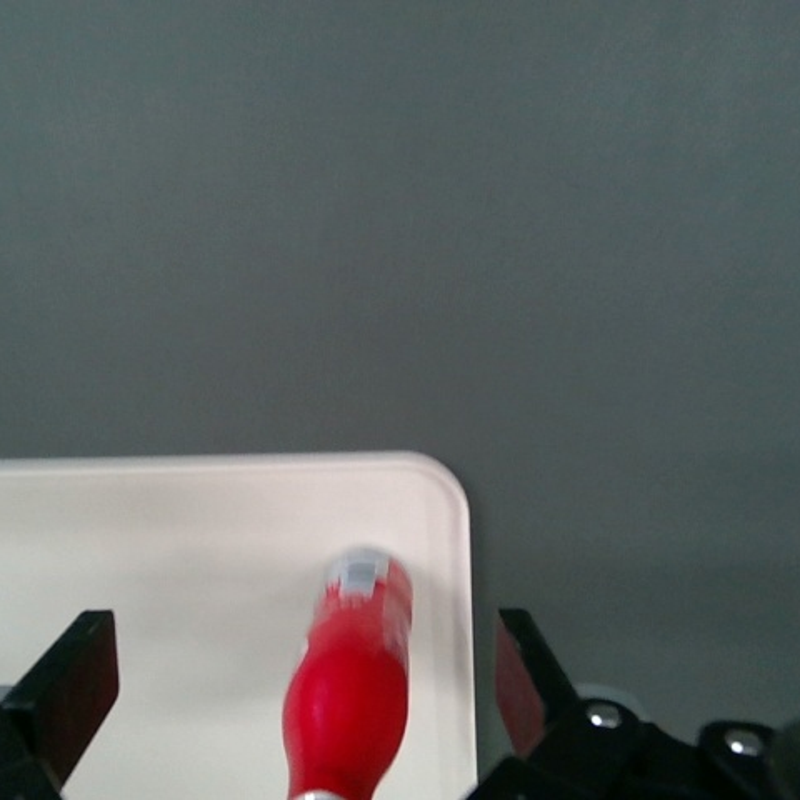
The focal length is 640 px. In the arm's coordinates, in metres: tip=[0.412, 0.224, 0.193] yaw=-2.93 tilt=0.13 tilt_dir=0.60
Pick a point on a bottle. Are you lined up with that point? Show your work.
Bottle: pixel (349, 692)
Where the gripper would land: (366, 432)
Offset right in the picture ≈ 0.004 m
Offset up in the picture ≈ -0.063 m
Picture right, in the arm's axes = (cos(yaw), sin(yaw)) = (cos(-2.93), sin(-2.93)) = (-0.978, -0.210)
Picture up, in the arm's axes = (-sin(yaw), cos(yaw)) = (0.210, -0.978)
Move = offset right × picture right + offset up × picture up = 0.004 × (-0.978, -0.210) + (-0.063) × (0.210, -0.978) = (-0.017, 0.061) m
Target = tip + move = (0.412, 0.224) + (-0.017, 0.061) = (0.395, 0.285) m
Distance to move = √((-0.017)² + 0.061²) = 0.063 m
Lined up (within 0.02 m)? 0.063 ≥ 0.02, so no
